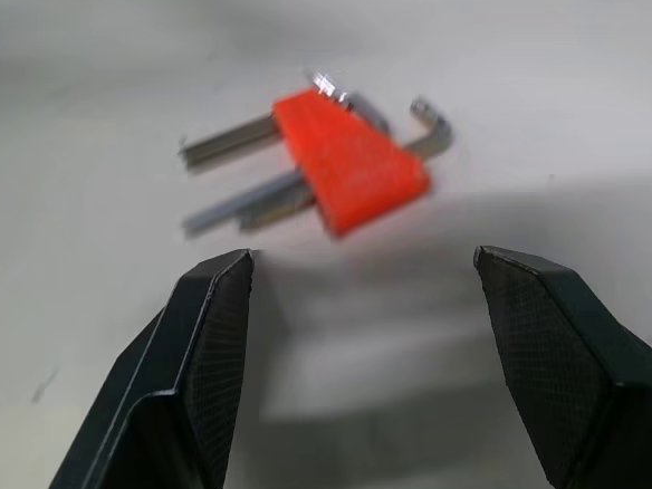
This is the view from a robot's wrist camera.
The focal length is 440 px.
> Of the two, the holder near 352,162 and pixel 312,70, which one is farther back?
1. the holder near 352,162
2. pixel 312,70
2. pixel 312,70
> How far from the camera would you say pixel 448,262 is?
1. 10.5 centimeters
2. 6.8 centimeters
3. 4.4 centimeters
1. 10.5 centimeters
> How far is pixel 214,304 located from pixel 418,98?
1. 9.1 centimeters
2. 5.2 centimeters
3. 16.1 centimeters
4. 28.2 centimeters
1. 9.1 centimeters
